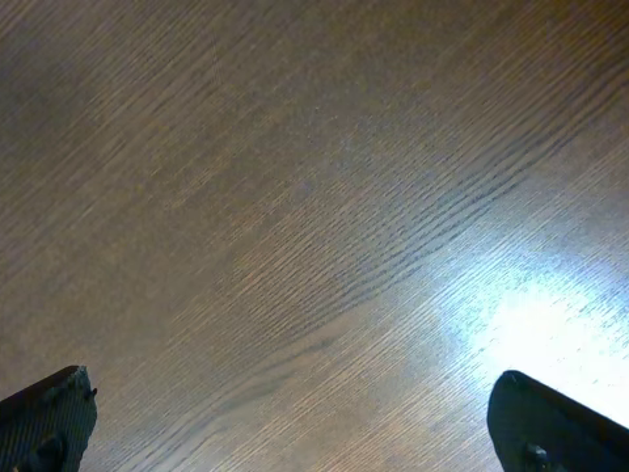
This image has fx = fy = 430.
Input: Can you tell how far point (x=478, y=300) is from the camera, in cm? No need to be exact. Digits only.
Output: 30
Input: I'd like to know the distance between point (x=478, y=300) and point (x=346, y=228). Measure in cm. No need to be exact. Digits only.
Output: 11
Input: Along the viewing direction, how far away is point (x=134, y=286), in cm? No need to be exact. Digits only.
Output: 27
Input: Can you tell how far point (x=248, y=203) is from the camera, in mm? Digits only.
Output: 269
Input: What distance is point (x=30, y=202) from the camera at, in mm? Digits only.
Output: 254
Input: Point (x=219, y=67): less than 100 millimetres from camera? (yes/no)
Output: no
